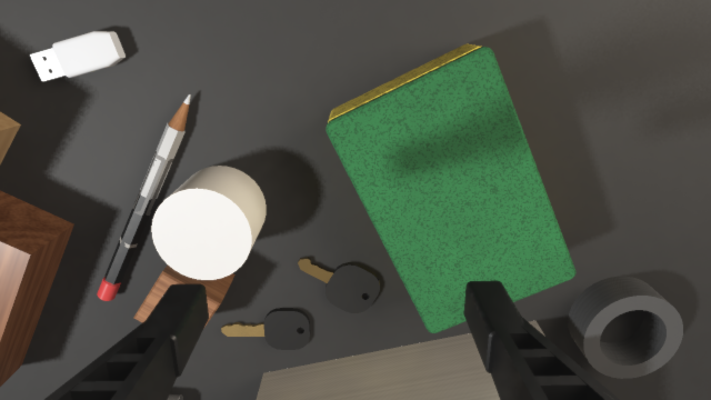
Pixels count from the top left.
> Need the closer of the sponge located at (451, 183) and the pencil located at (144, 202) to the camera.
a: the sponge
b: the pencil
a: the sponge
> Report the depth value at pixel (29, 233).
a: 101 millimetres
b: 221 millimetres
b: 221 millimetres
> Looking at this photo, what's the depth of pixel (221, 181)?
a: 103 millimetres
b: 51 millimetres
c: 25 millimetres
d: 212 millimetres
d: 212 millimetres
> Need depth of pixel (434, 243) from the camera.
a: 205 millimetres
b: 131 millimetres
a: 205 millimetres
> Which is nearer to us in this shot, the cylinder located at (209, 222) or the key located at (346, 285)?
a: the cylinder
b: the key
a: the cylinder
> Depth-wise, the USB stick located at (79, 56) or pixel (374, 263): which comes first?
a: pixel (374, 263)
b: the USB stick located at (79, 56)
b: the USB stick located at (79, 56)
> Can you tell how far pixel (67, 3) is from the camera?
a: 315 millimetres
b: 209 millimetres
b: 209 millimetres
> Give me the depth of pixel (634, 100).
a: 793 millimetres
b: 418 millimetres
c: 221 millimetres
d: 1504 millimetres
c: 221 millimetres
